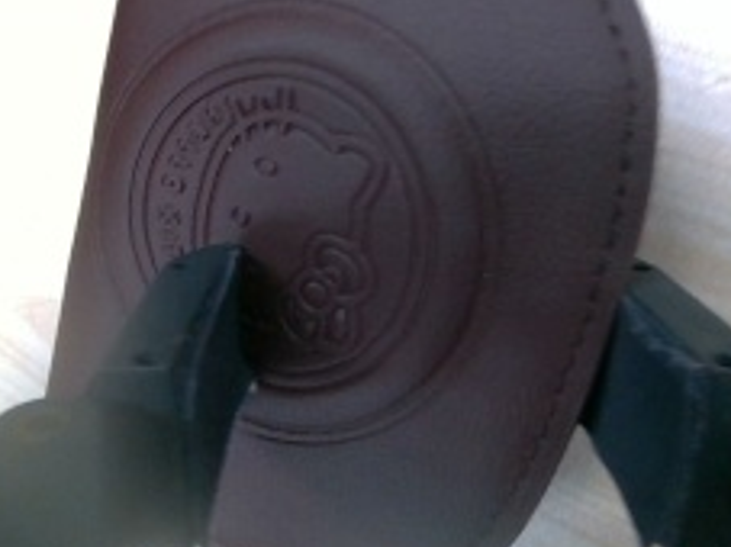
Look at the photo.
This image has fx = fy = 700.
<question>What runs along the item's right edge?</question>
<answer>A line of stitching runs along its right edge.</answer>
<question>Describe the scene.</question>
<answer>A dark brown, leather-like item with an embossed round emblem of a cartoon character wearing a bow fills most of the view. Two dark gripper fingers are positioned at the lower left and right, with the left one over the emblem. The surface behind is pale and partly overexposed.</answer>
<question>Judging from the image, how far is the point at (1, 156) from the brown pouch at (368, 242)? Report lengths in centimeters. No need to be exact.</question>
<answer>about 10 cm</answer>
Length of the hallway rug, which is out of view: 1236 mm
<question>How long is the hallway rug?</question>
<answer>The hallway rug is 1236 mm long.</answer>
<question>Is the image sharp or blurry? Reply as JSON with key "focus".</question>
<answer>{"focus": "blurry"}</answer>
